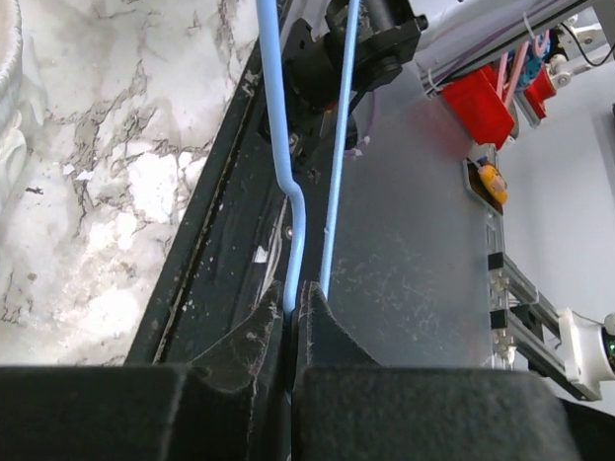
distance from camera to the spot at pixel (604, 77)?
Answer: 2434 millimeters
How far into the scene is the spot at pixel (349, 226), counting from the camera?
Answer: 483 millimeters
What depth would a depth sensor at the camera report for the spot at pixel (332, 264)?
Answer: 443 millimeters
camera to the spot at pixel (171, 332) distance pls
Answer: 301 millimeters
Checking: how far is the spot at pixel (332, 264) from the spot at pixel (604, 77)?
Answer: 2777 millimeters
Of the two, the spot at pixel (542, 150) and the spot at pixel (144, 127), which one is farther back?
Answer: The spot at pixel (542, 150)
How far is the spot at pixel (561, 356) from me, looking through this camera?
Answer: 862 millimeters
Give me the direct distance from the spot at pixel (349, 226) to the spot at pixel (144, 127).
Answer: 242 millimeters
